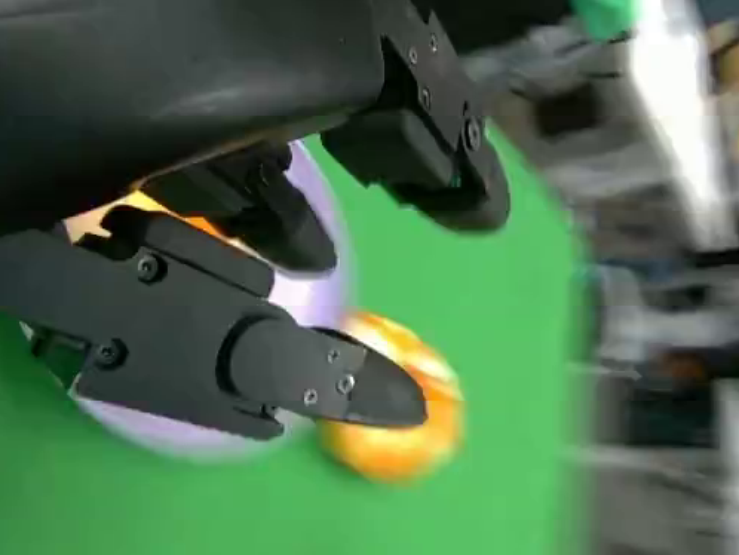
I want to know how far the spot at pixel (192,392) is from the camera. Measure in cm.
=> 9.0 centimetres.
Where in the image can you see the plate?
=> (172,434)
